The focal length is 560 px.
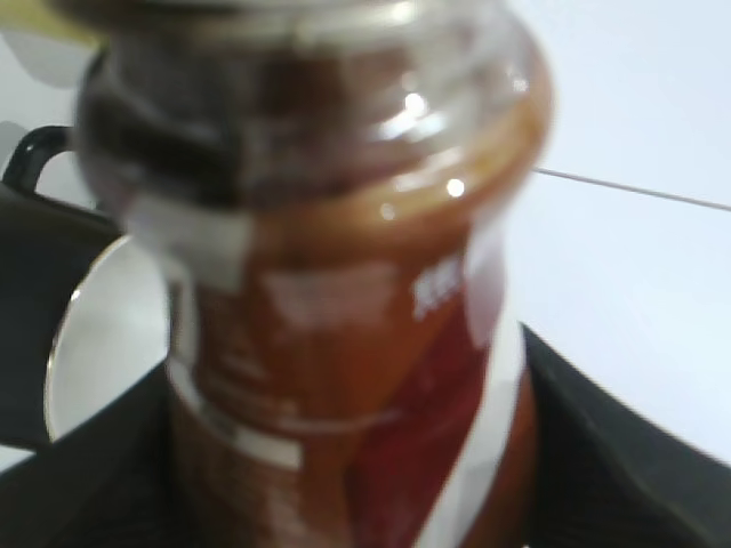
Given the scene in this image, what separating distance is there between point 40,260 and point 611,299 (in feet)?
0.867

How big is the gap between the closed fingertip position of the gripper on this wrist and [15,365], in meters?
0.096

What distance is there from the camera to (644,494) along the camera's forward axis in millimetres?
63

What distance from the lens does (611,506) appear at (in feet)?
0.224

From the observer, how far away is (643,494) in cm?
6.4

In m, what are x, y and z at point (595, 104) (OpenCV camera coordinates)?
(0.124, -0.081, 0.307)

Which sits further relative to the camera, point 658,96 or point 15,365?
point 658,96

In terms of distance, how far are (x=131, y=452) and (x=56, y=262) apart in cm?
10.1

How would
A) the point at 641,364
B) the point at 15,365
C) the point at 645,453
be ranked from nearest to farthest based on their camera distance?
the point at 645,453 → the point at 15,365 → the point at 641,364

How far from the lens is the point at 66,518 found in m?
0.060

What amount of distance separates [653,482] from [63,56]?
0.863 feet

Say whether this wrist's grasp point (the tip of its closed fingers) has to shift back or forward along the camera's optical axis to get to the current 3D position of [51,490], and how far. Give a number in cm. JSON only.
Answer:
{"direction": "back", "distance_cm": 5.5}

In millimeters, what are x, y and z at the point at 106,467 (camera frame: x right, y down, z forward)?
(-33, 27, 72)

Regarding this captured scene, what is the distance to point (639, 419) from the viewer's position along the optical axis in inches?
3.26

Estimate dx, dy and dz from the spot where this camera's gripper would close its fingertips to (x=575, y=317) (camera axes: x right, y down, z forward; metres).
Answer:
(0.112, 0.009, 0.179)

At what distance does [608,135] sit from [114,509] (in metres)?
0.303

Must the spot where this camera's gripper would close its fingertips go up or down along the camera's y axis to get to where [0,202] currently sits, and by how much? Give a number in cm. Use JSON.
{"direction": "up", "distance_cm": 4.0}

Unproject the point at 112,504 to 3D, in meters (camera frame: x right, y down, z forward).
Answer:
(-0.031, 0.030, 0.068)

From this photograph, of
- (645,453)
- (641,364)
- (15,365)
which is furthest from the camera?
(641,364)

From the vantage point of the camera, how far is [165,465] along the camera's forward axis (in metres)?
0.086

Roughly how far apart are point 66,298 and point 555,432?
5.12 inches

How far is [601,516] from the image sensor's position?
71mm

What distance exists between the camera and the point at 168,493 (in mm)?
86

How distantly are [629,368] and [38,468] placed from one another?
0.947 ft

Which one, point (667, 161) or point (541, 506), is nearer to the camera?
point (541, 506)

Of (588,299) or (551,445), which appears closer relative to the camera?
(551,445)

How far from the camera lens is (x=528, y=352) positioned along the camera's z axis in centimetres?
10.3
